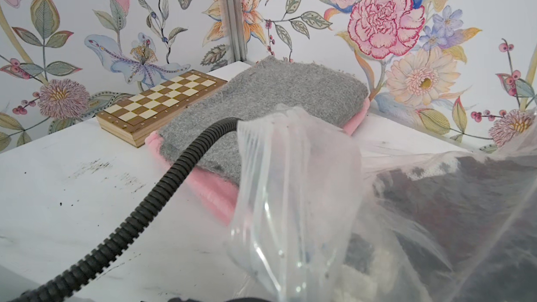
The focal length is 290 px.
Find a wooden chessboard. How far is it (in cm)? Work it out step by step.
Position in the image: (141, 113)
Edges: (112, 133), (211, 76)
Apparent size = sqrt((211 - 112)**2 + (133 - 76)**2) = 114 px
Actual size ~ 23.9 cm
Distance = focal length * actual size / apparent size = 290 * 23.9 / 114 = 60.8 cm
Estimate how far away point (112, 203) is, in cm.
42.3
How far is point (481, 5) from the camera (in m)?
0.47
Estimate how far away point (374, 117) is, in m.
0.60
